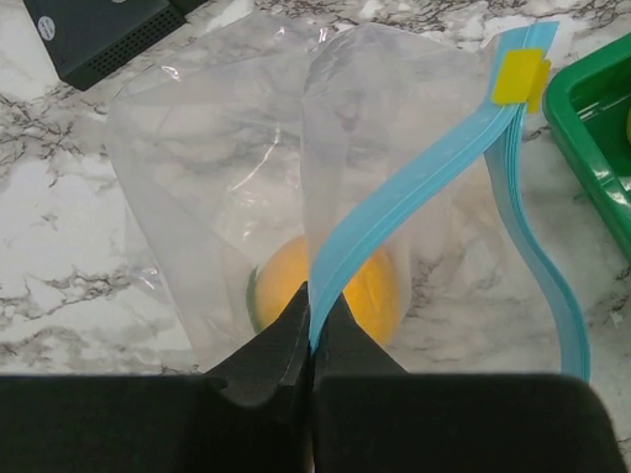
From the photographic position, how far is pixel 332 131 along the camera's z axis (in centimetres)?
32.8

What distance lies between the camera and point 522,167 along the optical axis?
0.999ft

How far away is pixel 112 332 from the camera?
365 millimetres

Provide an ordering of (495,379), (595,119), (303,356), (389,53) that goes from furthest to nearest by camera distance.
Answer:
1. (389,53)
2. (595,119)
3. (303,356)
4. (495,379)

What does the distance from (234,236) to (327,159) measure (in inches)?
3.33

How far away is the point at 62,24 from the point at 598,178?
0.376 metres

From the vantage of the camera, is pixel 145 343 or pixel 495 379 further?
pixel 145 343

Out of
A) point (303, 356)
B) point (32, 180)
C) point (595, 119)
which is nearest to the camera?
point (303, 356)

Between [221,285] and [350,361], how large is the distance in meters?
0.267

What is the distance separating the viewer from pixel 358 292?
227 mm

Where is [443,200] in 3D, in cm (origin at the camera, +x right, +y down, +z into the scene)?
(8.5, -2.4, 31.5)

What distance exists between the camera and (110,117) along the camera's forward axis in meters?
0.377

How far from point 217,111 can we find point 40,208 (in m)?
0.163

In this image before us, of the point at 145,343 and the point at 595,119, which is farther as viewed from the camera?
the point at 145,343

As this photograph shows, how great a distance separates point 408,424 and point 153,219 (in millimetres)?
352

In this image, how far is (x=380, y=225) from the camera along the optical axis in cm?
10.3

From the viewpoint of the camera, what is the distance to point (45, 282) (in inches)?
15.03

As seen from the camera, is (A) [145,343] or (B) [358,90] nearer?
(B) [358,90]

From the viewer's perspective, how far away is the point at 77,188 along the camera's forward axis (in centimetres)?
38.0

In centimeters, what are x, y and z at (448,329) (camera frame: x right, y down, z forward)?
(8.7, 6.0, 30.9)

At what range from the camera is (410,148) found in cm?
32.0

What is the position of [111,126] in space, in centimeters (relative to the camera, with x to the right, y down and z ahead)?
(-15.5, -8.4, 37.6)

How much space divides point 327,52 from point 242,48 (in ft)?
0.215
